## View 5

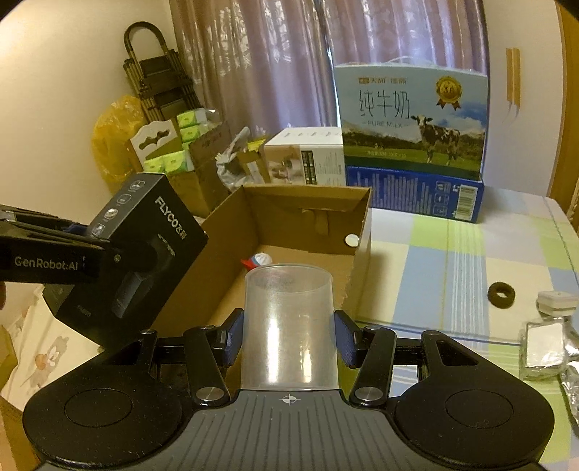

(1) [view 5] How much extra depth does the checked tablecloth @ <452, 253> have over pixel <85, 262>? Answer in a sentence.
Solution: With pixel <85, 262> set to zero depth, the checked tablecloth @ <452, 253> sits at 301 mm.
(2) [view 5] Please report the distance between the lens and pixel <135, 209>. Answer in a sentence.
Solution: Seen from the camera, pixel <135, 209> lies at a depth of 162 mm.
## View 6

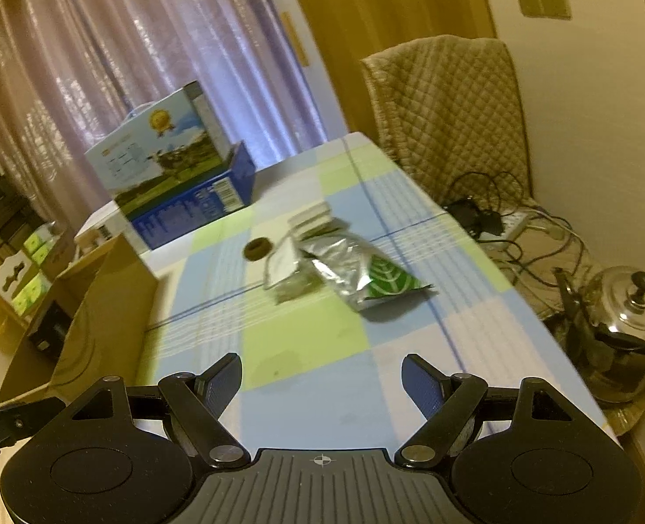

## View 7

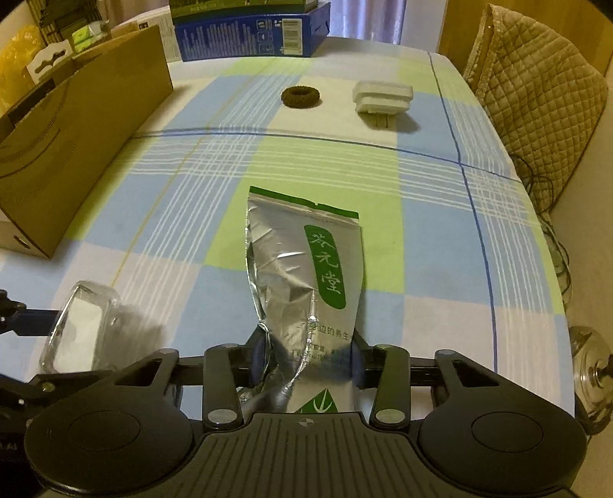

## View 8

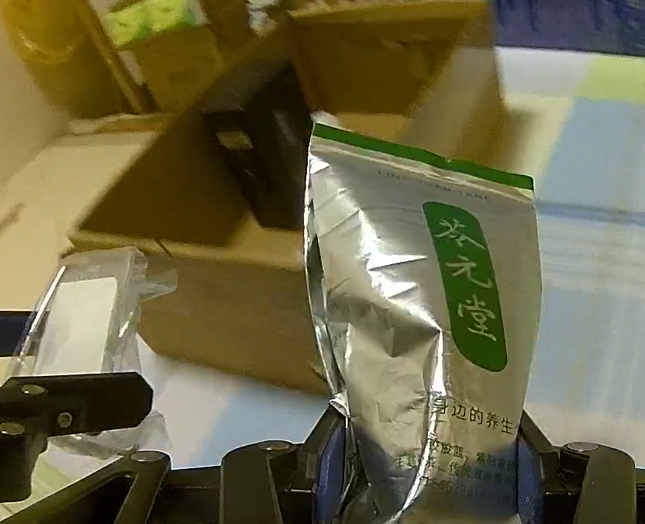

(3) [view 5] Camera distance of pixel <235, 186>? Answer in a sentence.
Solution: The z-distance from the camera to pixel <235, 186> is 1160 mm.
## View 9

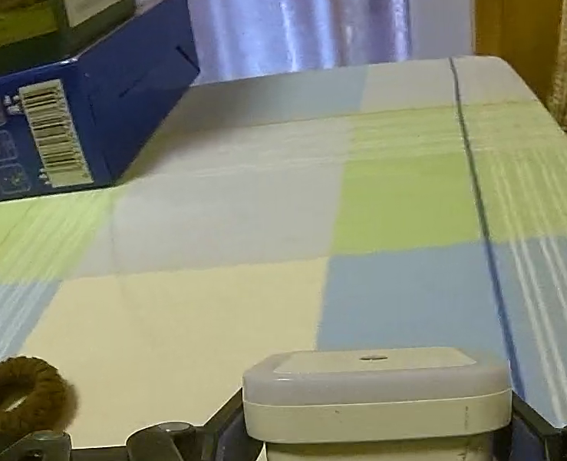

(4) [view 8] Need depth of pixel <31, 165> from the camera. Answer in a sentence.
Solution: From where the picture was taken, pixel <31, 165> is about 1630 mm away.
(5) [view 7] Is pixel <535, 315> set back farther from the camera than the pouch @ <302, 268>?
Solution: yes
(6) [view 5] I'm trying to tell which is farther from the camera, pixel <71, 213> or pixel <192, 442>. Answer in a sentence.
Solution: In terms of distance to the camera, between pixel <71, 213> and pixel <192, 442> the larger belongs to pixel <71, 213>.
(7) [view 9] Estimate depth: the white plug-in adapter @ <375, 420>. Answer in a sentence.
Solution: The distance between the lens and the white plug-in adapter @ <375, 420> is 106 mm.
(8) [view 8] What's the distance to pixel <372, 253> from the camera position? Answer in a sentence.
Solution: Along the camera's viewing axis, pixel <372, 253> is 137 mm out.
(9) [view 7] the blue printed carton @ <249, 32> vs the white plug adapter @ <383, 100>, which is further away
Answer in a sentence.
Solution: When the blue printed carton @ <249, 32> and the white plug adapter @ <383, 100> are compared by camera distance, the farther is the blue printed carton.
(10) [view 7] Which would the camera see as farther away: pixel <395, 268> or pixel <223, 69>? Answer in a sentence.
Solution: Comparing pixel <395, 268> with pixel <223, 69>, the object at greater depth is pixel <223, 69>.
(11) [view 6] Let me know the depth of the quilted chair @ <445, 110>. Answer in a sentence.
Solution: The quilted chair @ <445, 110> appears at a camera distance of 730 mm.
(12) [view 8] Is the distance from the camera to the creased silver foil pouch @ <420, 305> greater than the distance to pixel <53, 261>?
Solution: no
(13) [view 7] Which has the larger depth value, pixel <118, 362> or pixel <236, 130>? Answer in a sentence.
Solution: Given pixel <118, 362> and pixel <236, 130>, the farther one from the lens is pixel <236, 130>.
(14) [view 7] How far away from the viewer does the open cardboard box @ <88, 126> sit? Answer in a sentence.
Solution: The image puts the open cardboard box @ <88, 126> at a depth of 226 mm.
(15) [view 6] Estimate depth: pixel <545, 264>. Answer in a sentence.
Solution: Pixel <545, 264> sits 678 mm from the camera.
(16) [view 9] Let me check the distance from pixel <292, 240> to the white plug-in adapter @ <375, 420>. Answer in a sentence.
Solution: A string stretched from pixel <292, 240> to the white plug-in adapter @ <375, 420> would measure 188 mm.
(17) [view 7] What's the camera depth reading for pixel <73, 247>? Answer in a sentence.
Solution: The camera is separated from pixel <73, 247> by 218 mm.
